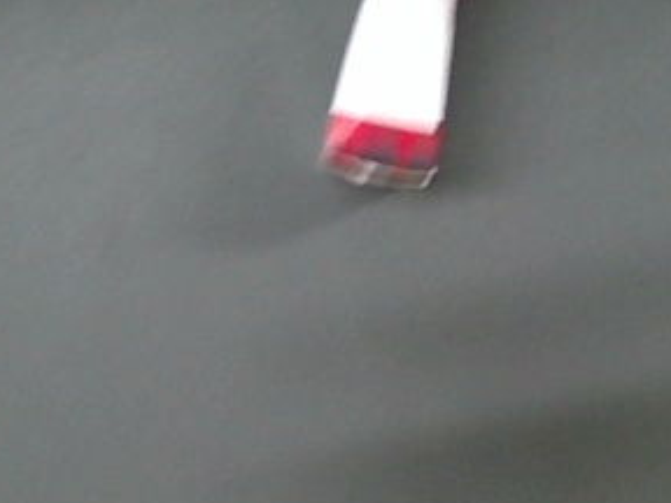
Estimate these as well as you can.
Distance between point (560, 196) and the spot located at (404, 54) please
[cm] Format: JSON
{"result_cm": 14.4}
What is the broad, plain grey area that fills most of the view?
It appears to be a flat, smooth surface, although its exact material is not clear.
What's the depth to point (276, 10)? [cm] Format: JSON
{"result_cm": 42.1}
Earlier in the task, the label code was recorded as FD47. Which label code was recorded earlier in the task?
The label code recorded earlier was FD47.
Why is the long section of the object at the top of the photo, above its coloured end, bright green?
That section is not bright green; it is white.
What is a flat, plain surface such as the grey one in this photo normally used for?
A flat surface of this kind is normally used for supporting objects placed on it.
